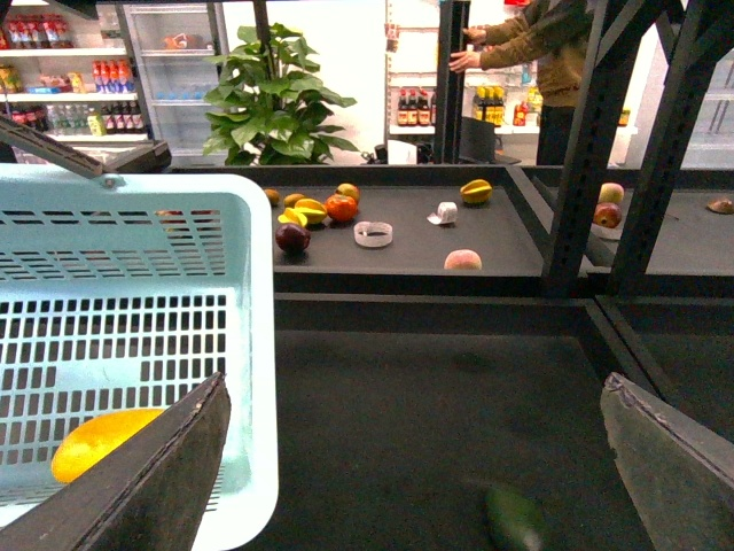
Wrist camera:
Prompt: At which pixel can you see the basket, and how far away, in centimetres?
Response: [255, 346], 34.5 cm

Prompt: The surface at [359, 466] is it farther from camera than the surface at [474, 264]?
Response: No.

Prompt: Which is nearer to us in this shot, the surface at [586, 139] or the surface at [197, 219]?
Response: The surface at [197, 219], by the look of it.

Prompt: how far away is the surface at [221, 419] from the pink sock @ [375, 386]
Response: I can't see the pink sock here.

